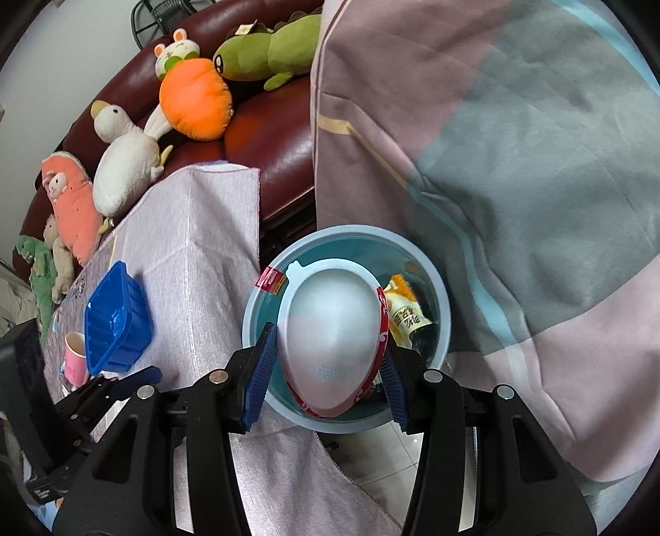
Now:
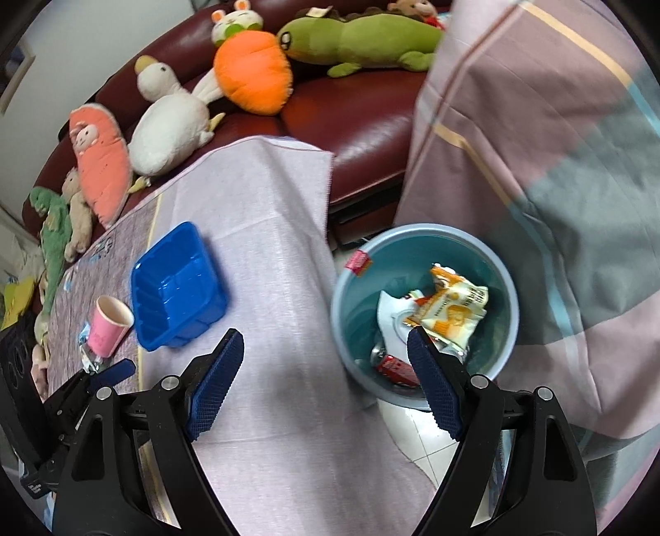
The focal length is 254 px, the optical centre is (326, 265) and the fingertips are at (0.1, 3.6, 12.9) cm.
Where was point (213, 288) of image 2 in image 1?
[127, 319]
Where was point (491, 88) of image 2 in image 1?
[352, 55]
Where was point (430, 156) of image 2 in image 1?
[322, 153]
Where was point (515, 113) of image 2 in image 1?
[384, 72]
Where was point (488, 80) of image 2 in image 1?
[346, 47]
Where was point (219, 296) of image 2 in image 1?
[143, 325]
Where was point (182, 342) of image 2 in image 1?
[124, 367]
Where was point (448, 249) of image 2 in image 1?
[372, 251]
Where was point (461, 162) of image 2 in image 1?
[355, 150]
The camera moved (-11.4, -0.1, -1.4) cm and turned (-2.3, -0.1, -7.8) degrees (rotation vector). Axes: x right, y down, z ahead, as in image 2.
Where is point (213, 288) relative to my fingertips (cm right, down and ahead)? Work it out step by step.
Match in image 1: (127, 319)
Lens distortion: too large to triangulate
Depth by eye ≈ 22.8 cm
Right of the camera ≈ -10.8 cm
Down from the camera ≈ 2.2 cm
Offset = (right, down, depth) − fingertips = (-10.8, 2.2, 22.8) − (0.1, 3.6, 12.9) = (-10.9, -1.4, 9.9) cm
Between the fingers? no
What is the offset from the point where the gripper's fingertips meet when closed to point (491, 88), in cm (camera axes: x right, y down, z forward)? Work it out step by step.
Match in image 1: (352, 55)
Lens distortion: too large to triangulate
Depth by eye ≈ 16.1 cm
Right of the camera ≈ 16.1 cm
Down from the camera ≈ -17.2 cm
Offset = (right, down, depth) − fingertips = (16.1, -17.2, 16.1) − (0.1, 3.6, 12.9) = (16.0, -20.8, 3.2) cm
Between the fingers? no
